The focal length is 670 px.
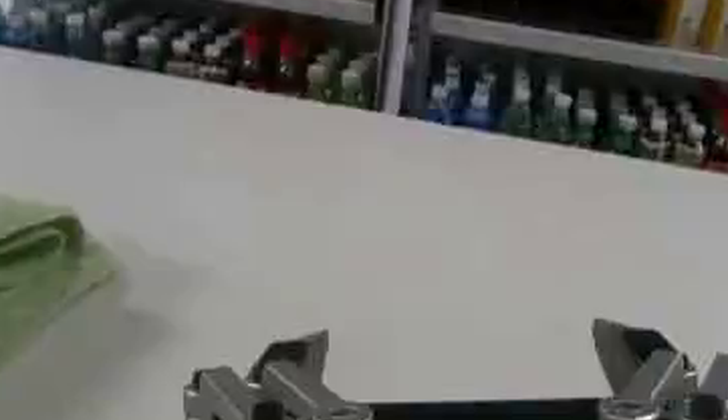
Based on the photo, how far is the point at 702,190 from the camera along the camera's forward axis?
54.4cm

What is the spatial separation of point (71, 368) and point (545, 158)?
40.1 centimetres

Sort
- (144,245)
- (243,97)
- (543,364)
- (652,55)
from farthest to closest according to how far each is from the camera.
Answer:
(652,55)
(243,97)
(144,245)
(543,364)

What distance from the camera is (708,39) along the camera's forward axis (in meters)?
1.179

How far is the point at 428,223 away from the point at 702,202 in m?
0.242

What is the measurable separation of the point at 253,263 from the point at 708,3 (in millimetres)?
1103

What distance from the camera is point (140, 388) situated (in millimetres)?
315

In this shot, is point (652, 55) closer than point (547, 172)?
No

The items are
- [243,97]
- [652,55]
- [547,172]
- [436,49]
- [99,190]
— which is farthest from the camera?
[436,49]

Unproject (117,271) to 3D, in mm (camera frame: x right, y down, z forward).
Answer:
(-135, 34, 390)

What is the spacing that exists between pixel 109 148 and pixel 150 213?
4.08 inches

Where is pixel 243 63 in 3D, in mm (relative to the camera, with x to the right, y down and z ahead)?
(-242, -297, 1397)

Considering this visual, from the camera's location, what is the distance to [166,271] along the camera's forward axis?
0.393 meters

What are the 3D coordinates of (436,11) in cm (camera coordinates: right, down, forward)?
(13.7, -37.2, 124.2)

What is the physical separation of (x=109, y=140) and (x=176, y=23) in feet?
3.608

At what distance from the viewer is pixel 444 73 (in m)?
1.449

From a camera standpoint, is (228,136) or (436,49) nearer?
(228,136)

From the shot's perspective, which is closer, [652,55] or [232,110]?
[232,110]

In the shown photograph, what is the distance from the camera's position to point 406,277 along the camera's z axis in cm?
40.5

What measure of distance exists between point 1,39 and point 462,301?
55.45 inches

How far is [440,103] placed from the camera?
1340 mm

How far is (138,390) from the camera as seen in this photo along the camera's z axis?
0.314m

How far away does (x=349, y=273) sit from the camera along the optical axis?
1.328 ft
